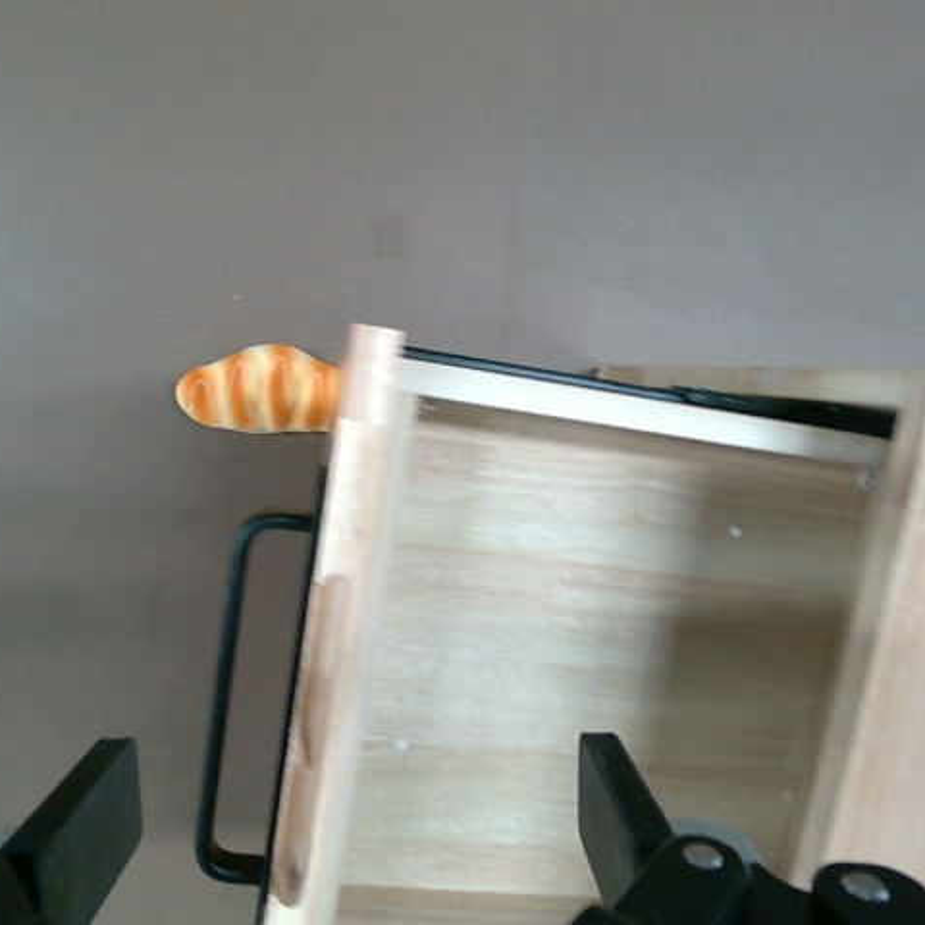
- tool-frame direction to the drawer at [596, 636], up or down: down
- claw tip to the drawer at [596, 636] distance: 25.6 centimeters
